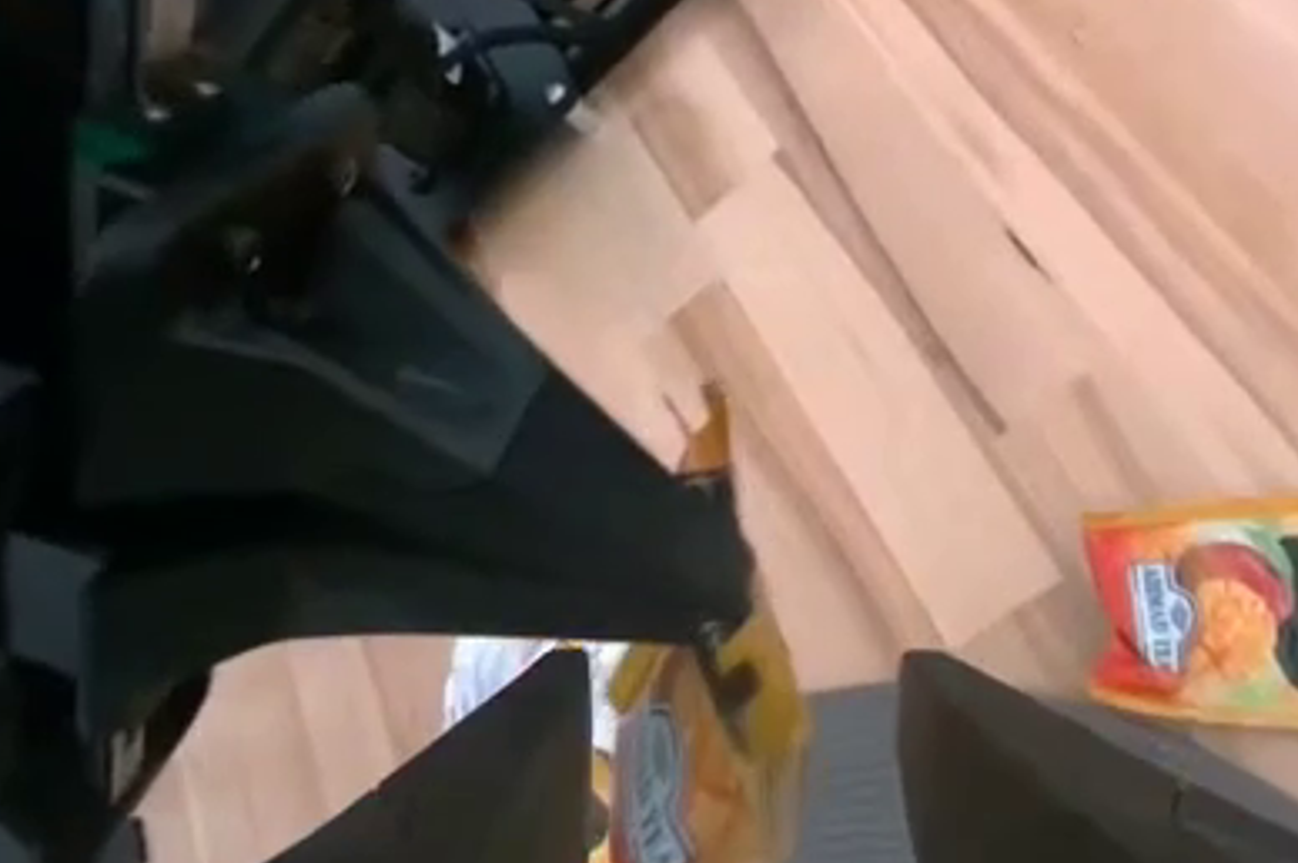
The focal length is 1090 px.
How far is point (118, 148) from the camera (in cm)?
10.6
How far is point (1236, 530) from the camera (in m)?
0.302
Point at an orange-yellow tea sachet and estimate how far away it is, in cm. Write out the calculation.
Location: (1246, 590)
Endpoints: (1231, 504), (1251, 724)
Apparent size = sqrt((1251 - 1231)^2 + (724 - 504)^2) = 221 px
True size ≈ 6.1 cm
Depth = focal length * true size / apparent size = 1090 * 6.1 / 221 = 30.1 cm
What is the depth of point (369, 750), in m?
0.476
